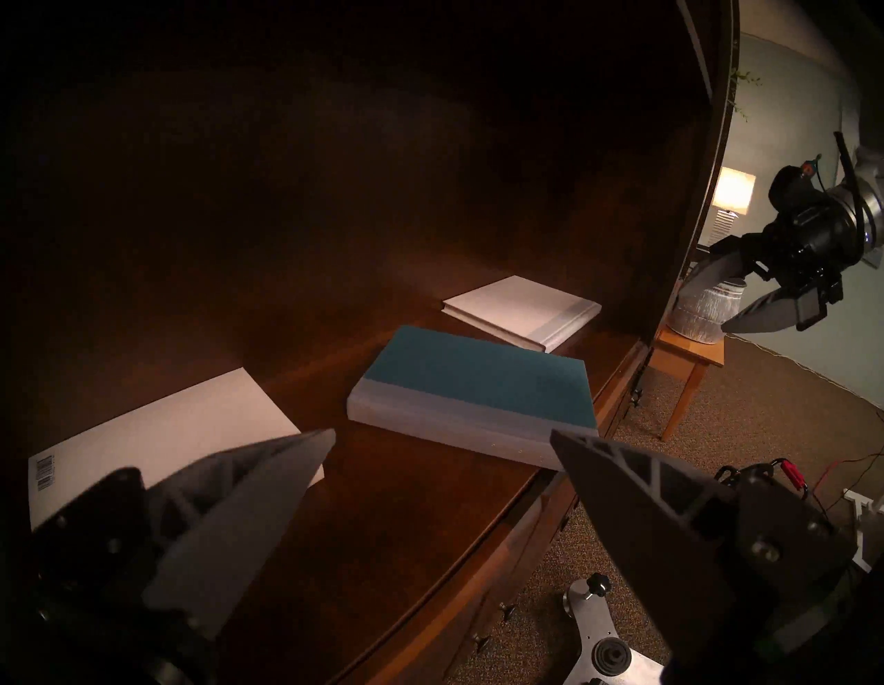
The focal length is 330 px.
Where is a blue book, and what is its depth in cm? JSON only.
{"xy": [489, 398], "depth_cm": 33.8}
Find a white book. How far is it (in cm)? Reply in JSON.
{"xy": [523, 312], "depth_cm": 55.7}
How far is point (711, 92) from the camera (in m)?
0.359
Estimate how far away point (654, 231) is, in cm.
51.3
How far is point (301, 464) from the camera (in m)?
0.091
